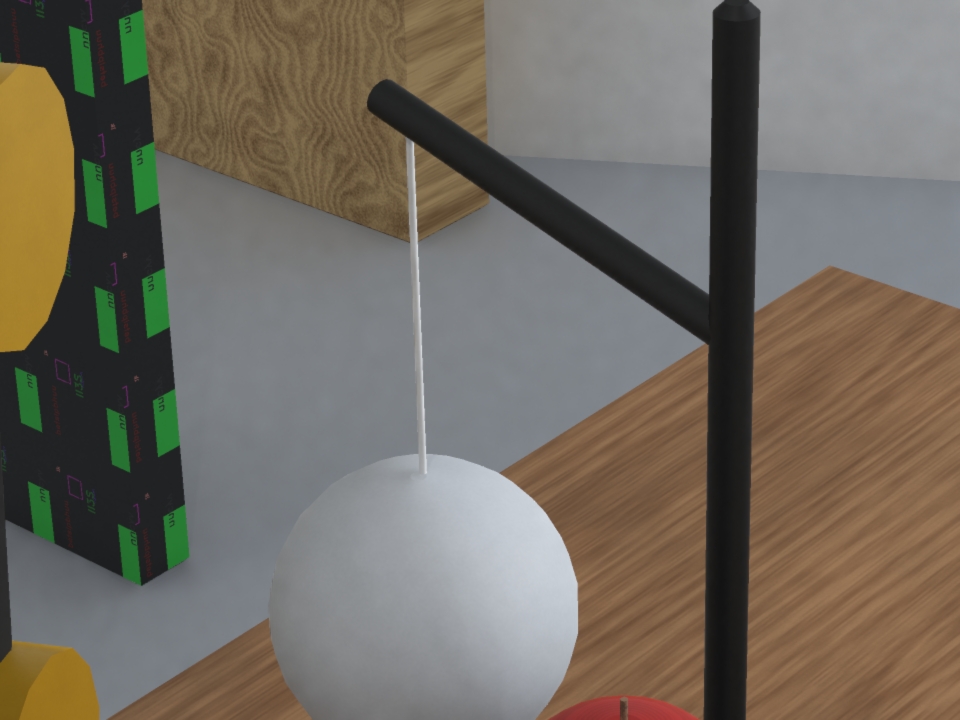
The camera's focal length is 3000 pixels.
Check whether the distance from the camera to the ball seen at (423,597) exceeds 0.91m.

No.

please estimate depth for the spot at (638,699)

0.96m.

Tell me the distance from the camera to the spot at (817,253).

3.07m.

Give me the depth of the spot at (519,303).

2.99m.

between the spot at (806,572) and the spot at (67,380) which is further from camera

The spot at (67,380).

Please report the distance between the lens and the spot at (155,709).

1.09m.

